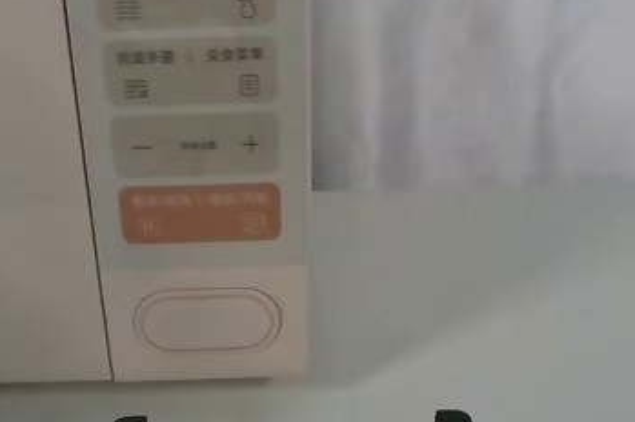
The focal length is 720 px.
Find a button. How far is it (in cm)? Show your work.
Location: (175, 319)
Edges: (135, 320), (281, 320)
Span in the image = 281 - 135 = 146 px
Real span ≈ 5.6 cm
Distance from the camera = focal length × real span / span in the image = 720 × 5.6 / 146 = 27.6 cm
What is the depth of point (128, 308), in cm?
27.6
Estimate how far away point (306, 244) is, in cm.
26.7
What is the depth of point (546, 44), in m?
0.543
